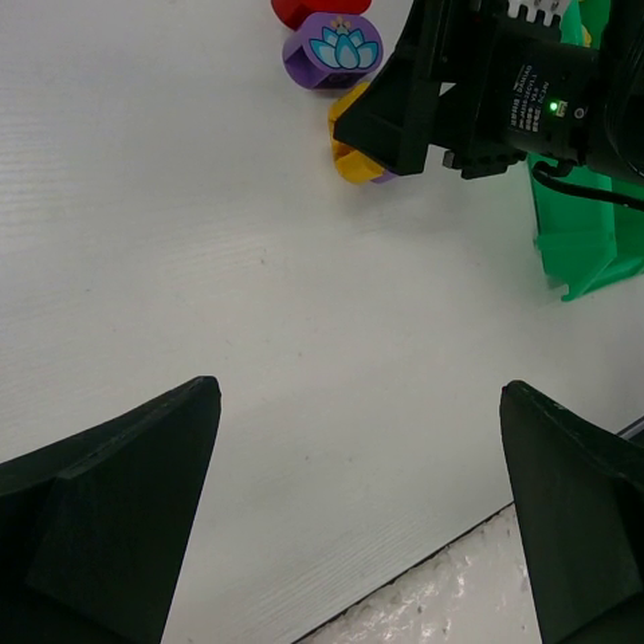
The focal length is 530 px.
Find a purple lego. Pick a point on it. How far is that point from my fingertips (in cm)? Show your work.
Where the fingertips would meet: at (356, 389), depth ≈ 14.9 cm
Purple lego: at (334, 47), depth ≈ 33.9 cm
Forward = object depth - fingertip depth = 33.9 - 14.9 = 19.0 cm
Right of the fingertips ≈ -2.1 cm
Down from the fingertips ≈ -20.1 cm
Straight-line distance = sqrt(forward^2 + right^2 + down^2) = sqrt(19.0^2 + (-2.1)^2 + (-20.1)^2) = 27.7 cm
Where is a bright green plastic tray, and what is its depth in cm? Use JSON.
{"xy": [597, 244], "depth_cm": 43.5}
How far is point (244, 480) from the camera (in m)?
0.34
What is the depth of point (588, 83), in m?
0.24
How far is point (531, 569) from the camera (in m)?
0.12
